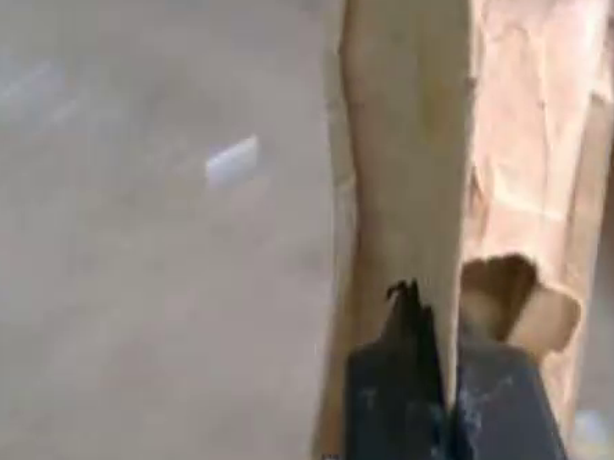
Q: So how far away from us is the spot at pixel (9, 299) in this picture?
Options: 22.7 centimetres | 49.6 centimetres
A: 49.6 centimetres
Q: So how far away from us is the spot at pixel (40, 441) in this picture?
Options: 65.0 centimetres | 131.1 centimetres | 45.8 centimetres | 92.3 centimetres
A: 45.8 centimetres
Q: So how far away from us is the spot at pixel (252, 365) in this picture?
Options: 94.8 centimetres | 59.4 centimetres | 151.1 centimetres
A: 59.4 centimetres
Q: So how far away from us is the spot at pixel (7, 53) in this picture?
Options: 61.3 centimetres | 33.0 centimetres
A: 61.3 centimetres
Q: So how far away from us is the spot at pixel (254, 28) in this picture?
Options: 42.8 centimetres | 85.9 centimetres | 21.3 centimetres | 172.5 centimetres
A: 85.9 centimetres
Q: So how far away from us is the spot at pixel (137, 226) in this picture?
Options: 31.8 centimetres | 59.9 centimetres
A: 59.9 centimetres
